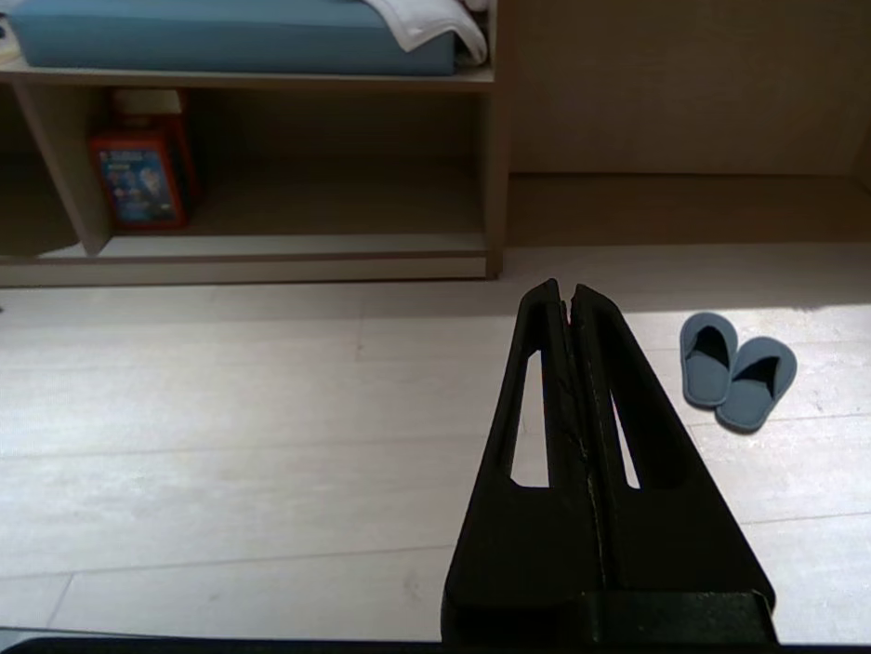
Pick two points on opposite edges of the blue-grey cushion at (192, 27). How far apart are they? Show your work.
Real span ≈ 57.5 cm
Opposite edges: (12, 25), (388, 31)
Apparent span = √((388 − 12)² + (31 − 25)²) = 376 px
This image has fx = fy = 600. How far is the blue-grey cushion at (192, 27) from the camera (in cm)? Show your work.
Depth = focal length × real span / apparent span = 600 × 57.5 / 376 = 91.8 cm
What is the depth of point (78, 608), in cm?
72.0
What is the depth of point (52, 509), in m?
0.818
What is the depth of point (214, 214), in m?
1.304
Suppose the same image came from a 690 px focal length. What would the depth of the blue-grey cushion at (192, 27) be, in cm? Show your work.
Depth = focal length × real span / apparent span = 690 × 57.5 / 376 = 105.5 cm
